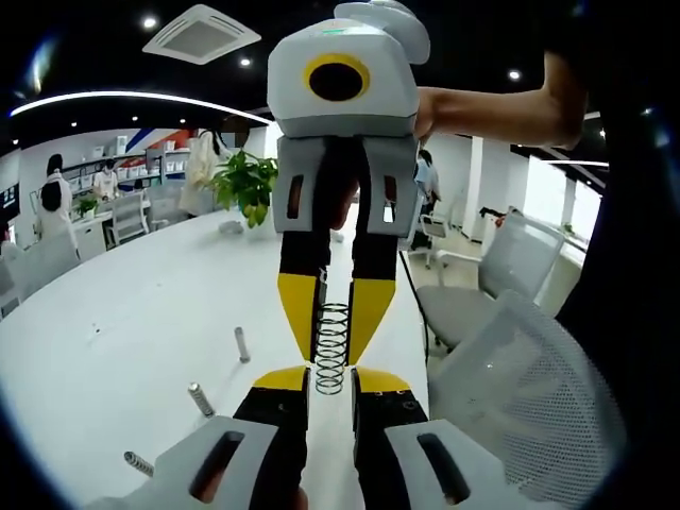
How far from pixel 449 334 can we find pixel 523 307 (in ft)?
2.155

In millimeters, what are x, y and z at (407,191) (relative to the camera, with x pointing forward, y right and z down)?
(108, 38, -38)

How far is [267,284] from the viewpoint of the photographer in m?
0.503

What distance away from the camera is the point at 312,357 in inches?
4.35

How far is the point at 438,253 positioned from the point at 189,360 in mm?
1198

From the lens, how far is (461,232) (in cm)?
445.2

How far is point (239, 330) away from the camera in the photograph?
10.40 inches

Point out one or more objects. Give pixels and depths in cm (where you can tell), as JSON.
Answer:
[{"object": "spring", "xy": [333, 349]}, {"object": "chair", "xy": [531, 393]}, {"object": "smooth white table", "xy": [160, 308], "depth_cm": 36.0}, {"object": "pins", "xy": [241, 342], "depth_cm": 27.0}]

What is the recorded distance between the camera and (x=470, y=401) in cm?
20.2

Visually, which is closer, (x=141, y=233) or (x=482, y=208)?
(x=141, y=233)

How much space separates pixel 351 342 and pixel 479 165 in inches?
193.95

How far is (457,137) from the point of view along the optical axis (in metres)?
4.121

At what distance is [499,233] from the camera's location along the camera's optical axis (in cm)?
101.5

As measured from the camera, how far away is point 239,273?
0.541 metres

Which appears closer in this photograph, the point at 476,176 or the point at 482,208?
the point at 482,208

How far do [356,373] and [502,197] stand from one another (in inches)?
198.07

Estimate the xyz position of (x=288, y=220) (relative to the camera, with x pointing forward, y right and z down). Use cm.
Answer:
(11.5, -2.4, -2.3)

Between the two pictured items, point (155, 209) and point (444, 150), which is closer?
point (155, 209)
